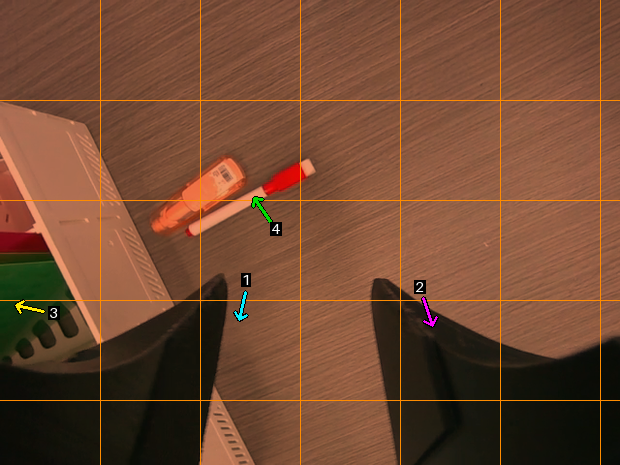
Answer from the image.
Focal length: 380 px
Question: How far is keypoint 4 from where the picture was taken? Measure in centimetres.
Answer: 28.7 centimetres

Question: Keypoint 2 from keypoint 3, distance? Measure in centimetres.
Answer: 28.5 centimetres

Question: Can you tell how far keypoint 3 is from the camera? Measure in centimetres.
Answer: 25.8 centimetres

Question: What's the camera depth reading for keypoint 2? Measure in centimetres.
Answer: 9.5 centimetres

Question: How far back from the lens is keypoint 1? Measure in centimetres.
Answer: 30.8 centimetres

